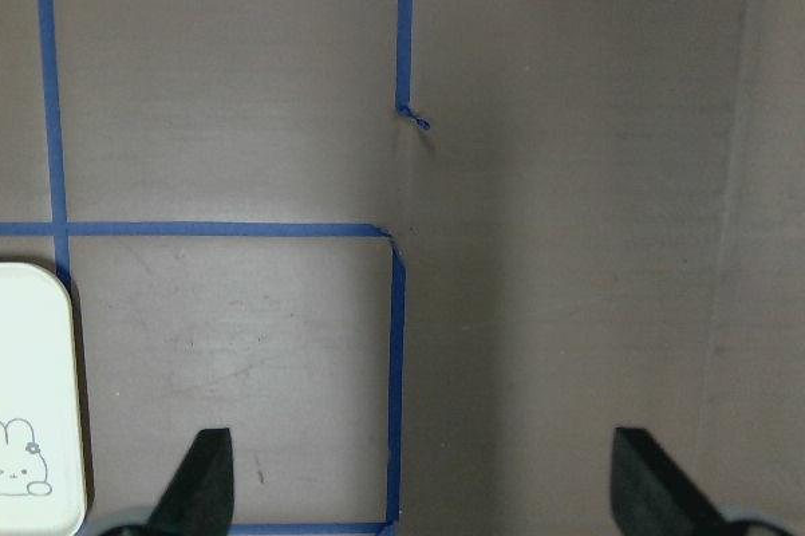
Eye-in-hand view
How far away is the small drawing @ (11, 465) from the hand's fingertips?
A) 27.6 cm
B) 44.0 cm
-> B)
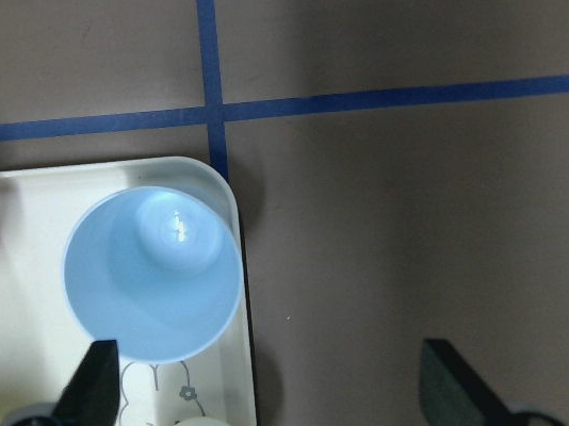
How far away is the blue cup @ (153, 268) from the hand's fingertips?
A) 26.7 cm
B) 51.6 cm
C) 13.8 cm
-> C)
